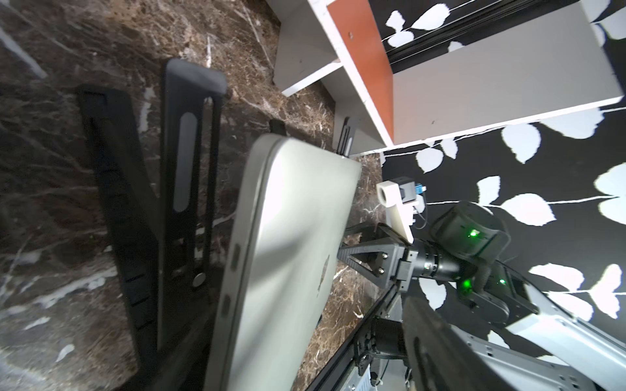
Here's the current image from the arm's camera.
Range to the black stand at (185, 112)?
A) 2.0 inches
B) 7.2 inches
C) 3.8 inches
C
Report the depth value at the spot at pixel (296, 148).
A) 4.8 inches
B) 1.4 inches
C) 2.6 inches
C
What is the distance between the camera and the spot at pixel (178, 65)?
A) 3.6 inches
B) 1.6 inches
A
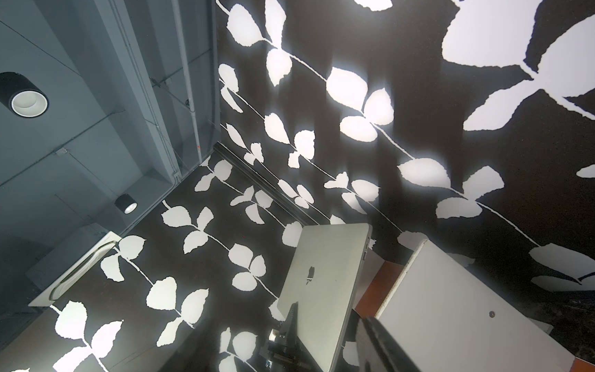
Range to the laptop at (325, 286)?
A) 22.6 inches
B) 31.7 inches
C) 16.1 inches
C
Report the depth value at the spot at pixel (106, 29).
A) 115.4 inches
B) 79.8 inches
B
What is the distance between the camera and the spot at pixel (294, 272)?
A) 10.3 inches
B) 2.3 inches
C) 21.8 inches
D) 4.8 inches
C
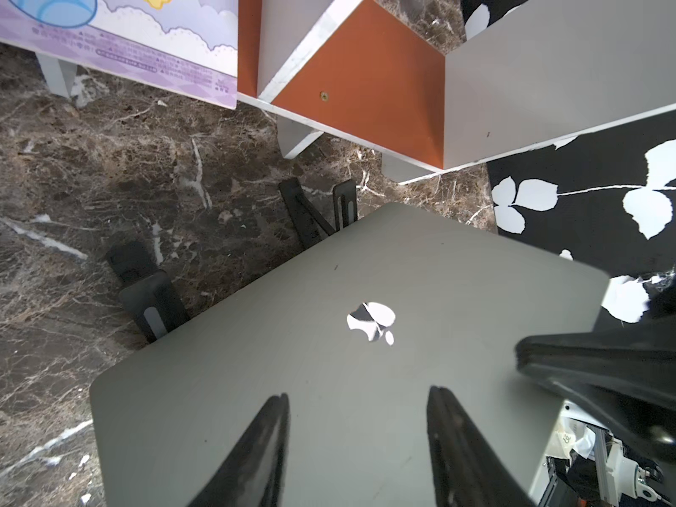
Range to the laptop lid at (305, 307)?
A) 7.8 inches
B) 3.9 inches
A
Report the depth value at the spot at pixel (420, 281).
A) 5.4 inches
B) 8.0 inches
B
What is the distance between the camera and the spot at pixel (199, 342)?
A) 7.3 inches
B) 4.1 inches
A
